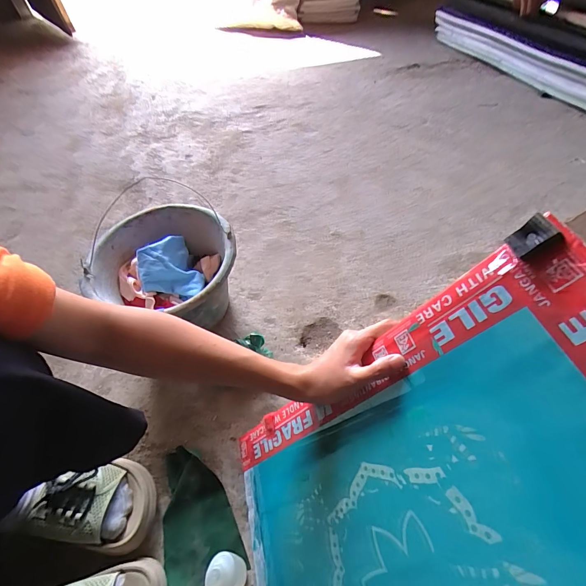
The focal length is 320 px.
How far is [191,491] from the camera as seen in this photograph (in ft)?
1.506

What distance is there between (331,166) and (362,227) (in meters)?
0.256

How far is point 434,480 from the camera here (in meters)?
0.253

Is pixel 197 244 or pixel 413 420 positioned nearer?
pixel 413 420

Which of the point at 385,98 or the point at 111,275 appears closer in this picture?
the point at 111,275

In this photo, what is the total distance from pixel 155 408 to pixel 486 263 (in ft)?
1.701

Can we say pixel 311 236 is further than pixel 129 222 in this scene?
Yes

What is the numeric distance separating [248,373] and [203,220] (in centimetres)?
34.7

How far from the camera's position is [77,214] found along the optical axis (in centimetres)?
85.0

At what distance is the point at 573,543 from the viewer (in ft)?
0.611

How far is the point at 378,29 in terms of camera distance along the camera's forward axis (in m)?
1.741

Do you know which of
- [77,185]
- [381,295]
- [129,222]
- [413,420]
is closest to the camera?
[413,420]

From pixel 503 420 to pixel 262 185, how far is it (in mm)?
783

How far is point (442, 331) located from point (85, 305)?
31.3 centimetres

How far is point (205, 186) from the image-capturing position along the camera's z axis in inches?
34.56

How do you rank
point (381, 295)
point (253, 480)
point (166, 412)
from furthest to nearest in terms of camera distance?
point (381, 295) → point (166, 412) → point (253, 480)

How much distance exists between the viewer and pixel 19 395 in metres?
0.220

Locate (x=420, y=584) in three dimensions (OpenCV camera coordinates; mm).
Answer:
(98, 225, 250)

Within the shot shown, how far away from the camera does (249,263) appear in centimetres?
71.6

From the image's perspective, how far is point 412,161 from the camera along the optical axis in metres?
0.916

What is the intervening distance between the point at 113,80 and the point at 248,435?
62.67 inches

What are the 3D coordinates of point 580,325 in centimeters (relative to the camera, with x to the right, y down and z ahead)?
(17.8, 2.0, 20.1)

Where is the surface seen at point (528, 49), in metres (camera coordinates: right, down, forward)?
(0.890, -0.921, 1.225)
